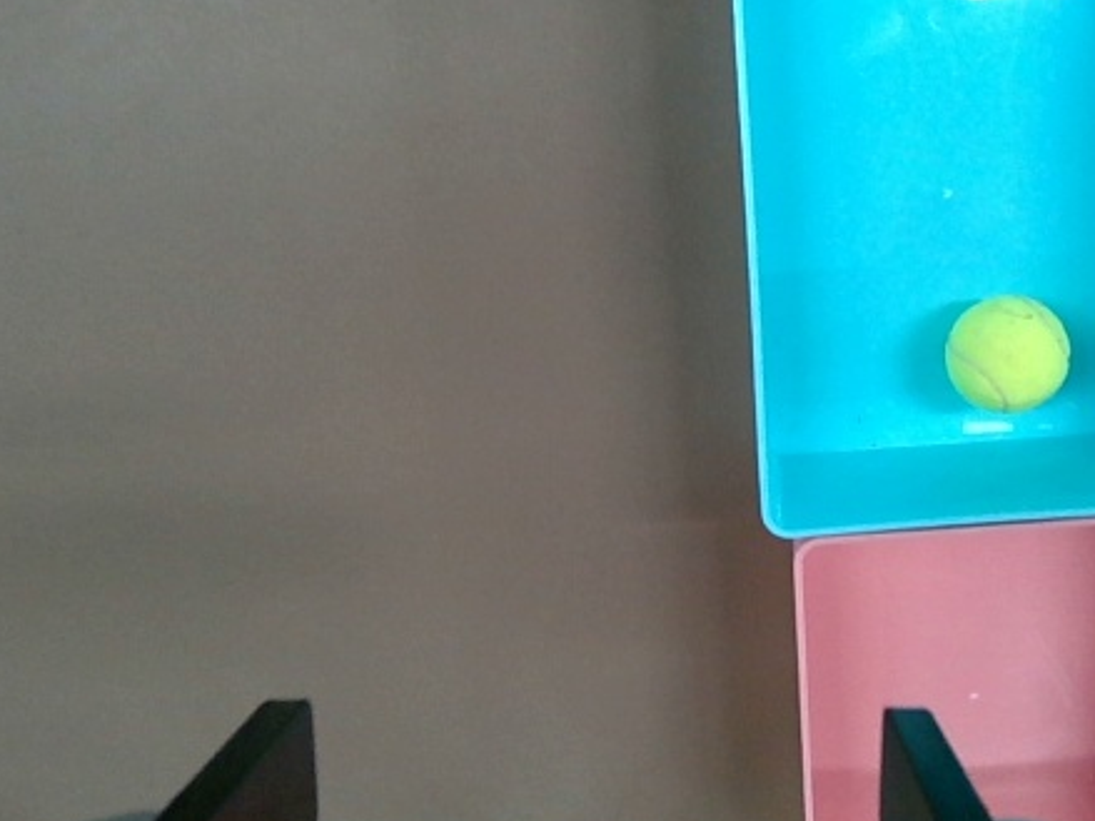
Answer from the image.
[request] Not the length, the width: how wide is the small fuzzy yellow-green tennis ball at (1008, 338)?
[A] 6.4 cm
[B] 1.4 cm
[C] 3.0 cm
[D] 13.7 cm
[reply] A
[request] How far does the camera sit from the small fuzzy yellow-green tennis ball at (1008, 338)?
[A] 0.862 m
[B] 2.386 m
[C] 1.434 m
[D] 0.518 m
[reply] D
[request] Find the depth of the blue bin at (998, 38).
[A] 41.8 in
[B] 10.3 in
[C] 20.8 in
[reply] C
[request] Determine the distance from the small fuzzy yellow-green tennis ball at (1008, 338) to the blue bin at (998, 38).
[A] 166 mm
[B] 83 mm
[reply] A
